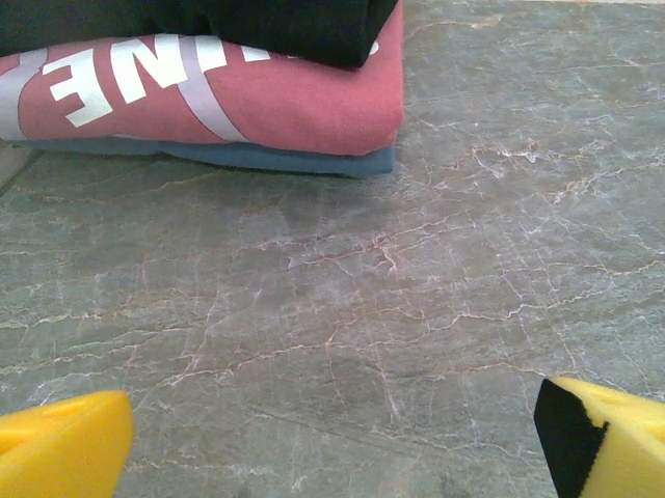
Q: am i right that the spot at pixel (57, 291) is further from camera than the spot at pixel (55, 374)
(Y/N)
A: Y
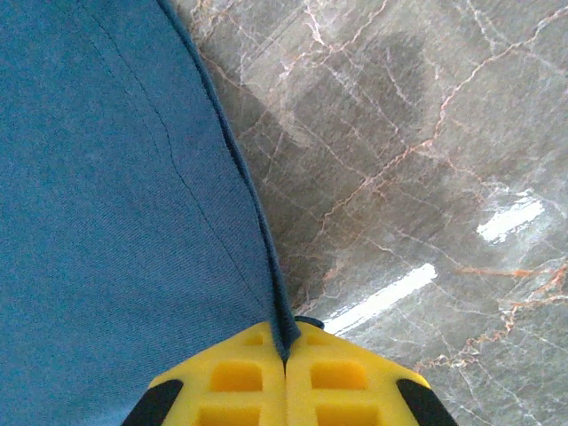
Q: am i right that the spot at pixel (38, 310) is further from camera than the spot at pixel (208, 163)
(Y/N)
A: Y
